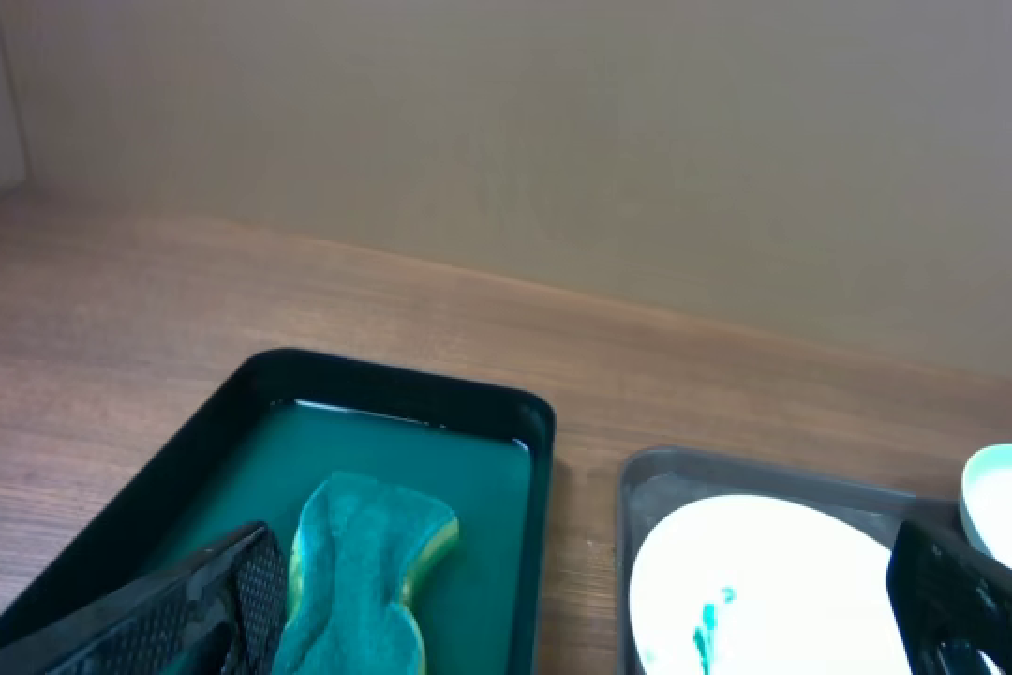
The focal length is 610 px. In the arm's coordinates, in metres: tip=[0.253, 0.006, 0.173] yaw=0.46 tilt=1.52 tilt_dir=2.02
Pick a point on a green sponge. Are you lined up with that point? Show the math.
Green sponge: pixel (375, 533)
Going straight down, the gripper lands: below the picture
Gap right in the picture ≈ -0.065 m
Gap up in the picture ≈ 0.133 m
Picture right, in the arm's axes = (cos(yaw), sin(yaw)) = (cos(0.46), sin(0.46)) = (0.896, 0.444)
Picture up, in the arm's axes = (-sin(yaw), cos(yaw)) = (-0.444, 0.896)
Move = gap right · picture right + gap up · picture up = -0.065 · (0.896, 0.444) + 0.133 · (-0.444, 0.896) = (-0.117, 0.090) m
New position = tip + move = (0.253, 0.006) + (-0.117, 0.090) = (0.136, 0.096) m
Distance to move = √((-0.117)² + 0.090²) = 0.148 m
Lined up (within 0.02 m)? 0.148 ≥ 0.02, so no
